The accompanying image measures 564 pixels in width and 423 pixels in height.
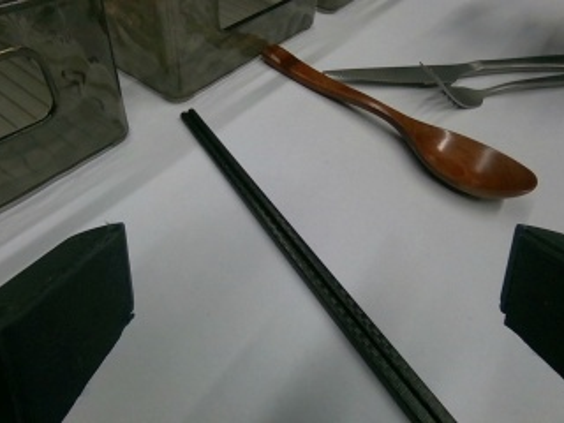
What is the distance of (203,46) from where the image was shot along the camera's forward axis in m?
0.214

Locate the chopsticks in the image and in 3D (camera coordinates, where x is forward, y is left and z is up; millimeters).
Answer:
(305, 259), at (169, -10, -21)

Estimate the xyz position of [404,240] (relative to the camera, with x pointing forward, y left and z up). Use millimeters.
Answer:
(183, -59, -14)

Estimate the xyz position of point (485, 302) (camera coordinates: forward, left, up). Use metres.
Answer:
(0.167, -0.090, -0.040)

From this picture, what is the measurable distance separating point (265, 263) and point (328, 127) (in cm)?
10.1

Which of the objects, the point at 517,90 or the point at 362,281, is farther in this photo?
the point at 517,90

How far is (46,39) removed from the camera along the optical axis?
0.465ft

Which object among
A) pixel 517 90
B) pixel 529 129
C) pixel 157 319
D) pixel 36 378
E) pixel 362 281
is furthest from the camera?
pixel 517 90

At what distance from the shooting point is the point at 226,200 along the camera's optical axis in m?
0.187

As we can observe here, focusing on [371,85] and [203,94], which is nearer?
[203,94]

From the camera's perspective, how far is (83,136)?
0.179m

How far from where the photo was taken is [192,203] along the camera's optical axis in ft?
0.602

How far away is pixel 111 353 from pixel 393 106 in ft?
0.693

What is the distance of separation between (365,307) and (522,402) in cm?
6.6

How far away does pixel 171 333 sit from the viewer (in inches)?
5.68

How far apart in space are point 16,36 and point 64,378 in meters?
0.127

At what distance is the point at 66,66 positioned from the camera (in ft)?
0.503

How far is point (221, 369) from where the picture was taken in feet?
0.455
